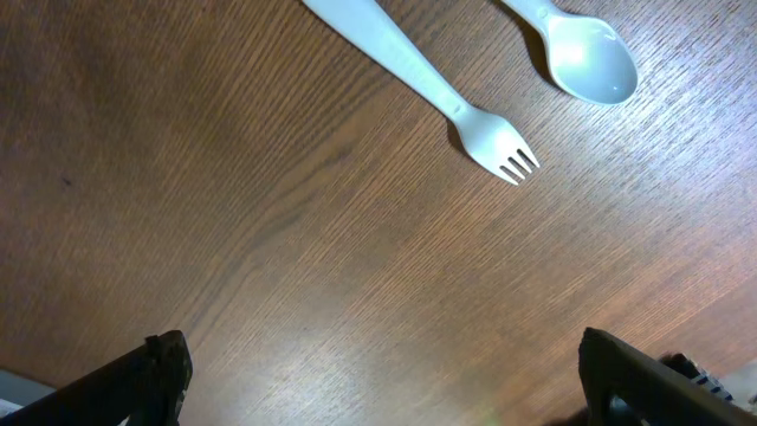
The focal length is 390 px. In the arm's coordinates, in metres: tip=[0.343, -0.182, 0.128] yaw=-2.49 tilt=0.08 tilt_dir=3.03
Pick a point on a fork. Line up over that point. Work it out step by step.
Fork: pixel (495, 146)
Spot straight below the gripper: (362, 161)
Error right in the image ≈ 0.069 m
Error up in the image ≈ 0.011 m
Image right, in the arm's axes = (cos(yaw), sin(yaw)) = (cos(-2.49), sin(-2.49)) = (-0.795, -0.606)
Image up, in the arm's axes = (-sin(yaw), cos(yaw)) = (0.606, -0.795)
Move = error right * image right + error up * image up = 0.069 * (-0.795, -0.606) + 0.011 * (0.606, -0.795) = (-0.048, -0.051) m
Target = tip + move = (0.343, -0.182) + (-0.048, -0.051) = (0.295, -0.233) m
Distance to move = sqrt((-0.048)^2 + (-0.051)^2) = 0.070 m
Lined up before moving (within 0.02 m)? 0.070 >= 0.02, so no
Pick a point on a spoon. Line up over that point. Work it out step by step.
Spoon: pixel (589, 59)
Spot straight below the gripper: (362, 161)
Error right in the image ≈ 0.110 m
Error up in the image ≈ 0.054 m
Image right, in the arm's axes = (cos(yaw), sin(yaw)) = (cos(-2.49), sin(-2.49)) = (-0.795, -0.606)
Image up, in the arm's axes = (-sin(yaw), cos(yaw)) = (0.606, -0.795)
Move = error right * image right + error up * image up = 0.110 * (-0.795, -0.606) + 0.054 * (0.606, -0.795) = (-0.055, -0.110) m
Target = tip + move = (0.343, -0.182) + (-0.055, -0.110) = (0.288, -0.292) m
Distance to move = sqrt((-0.055)^2 + (-0.110)^2) = 0.123 m
Lined up before moving (within 0.02 m)? 0.123 >= 0.02, so no
